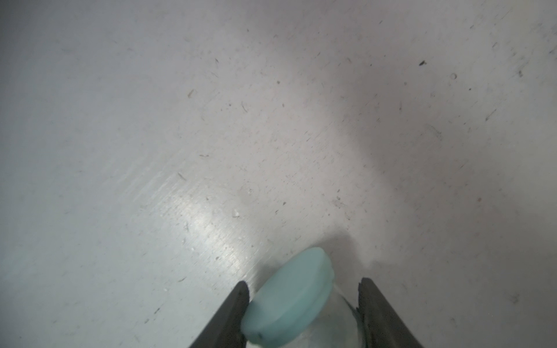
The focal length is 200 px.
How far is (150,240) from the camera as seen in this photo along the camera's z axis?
101mm

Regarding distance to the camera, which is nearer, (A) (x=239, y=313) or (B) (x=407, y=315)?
(A) (x=239, y=313)

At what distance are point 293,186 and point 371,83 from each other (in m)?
0.068

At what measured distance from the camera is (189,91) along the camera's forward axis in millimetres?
103

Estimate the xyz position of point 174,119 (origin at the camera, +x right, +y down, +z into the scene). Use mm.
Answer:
(-58, -28, 103)

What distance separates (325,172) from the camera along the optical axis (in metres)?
0.103

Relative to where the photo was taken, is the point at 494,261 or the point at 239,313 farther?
the point at 494,261

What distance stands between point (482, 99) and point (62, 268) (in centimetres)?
23.9

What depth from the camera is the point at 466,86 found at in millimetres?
109

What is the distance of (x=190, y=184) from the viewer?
0.102 meters

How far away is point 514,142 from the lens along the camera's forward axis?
10.8 centimetres

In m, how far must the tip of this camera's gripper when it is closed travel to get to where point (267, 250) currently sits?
0.022

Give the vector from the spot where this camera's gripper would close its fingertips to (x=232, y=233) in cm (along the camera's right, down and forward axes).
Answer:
(-3.2, -2.3, 0.8)

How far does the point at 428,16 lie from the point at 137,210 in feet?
0.609

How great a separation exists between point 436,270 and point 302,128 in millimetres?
101

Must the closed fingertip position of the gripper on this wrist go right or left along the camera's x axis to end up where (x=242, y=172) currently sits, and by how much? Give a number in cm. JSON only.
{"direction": "left", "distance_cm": 2.7}

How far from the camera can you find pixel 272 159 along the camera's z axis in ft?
0.340

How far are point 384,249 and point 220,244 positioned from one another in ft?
0.283

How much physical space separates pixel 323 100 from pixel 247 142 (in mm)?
46

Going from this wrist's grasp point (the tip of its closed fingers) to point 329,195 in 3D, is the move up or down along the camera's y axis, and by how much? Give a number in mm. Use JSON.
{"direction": "up", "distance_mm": 42}

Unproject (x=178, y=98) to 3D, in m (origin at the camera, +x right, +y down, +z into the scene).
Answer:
(-0.056, -0.039, 0.103)

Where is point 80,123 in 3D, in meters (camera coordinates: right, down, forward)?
(-0.105, -0.026, 0.101)

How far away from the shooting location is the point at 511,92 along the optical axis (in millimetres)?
109

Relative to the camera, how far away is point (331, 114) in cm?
10.4
